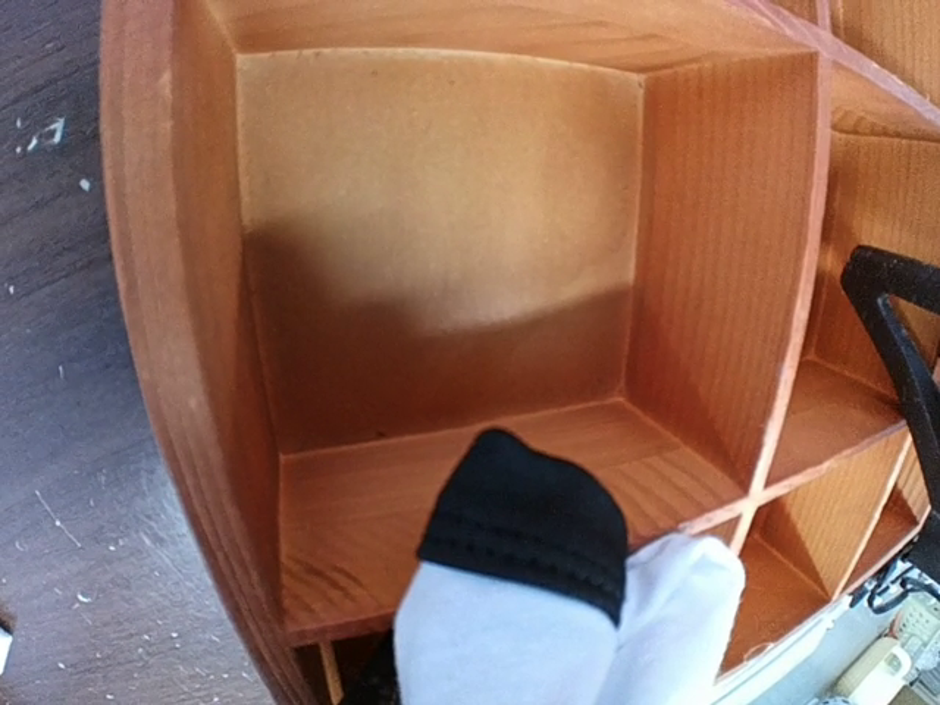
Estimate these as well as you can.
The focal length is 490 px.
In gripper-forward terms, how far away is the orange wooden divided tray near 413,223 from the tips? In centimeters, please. 2.7
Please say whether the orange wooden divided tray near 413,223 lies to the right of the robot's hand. no
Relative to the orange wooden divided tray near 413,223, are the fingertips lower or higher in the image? lower
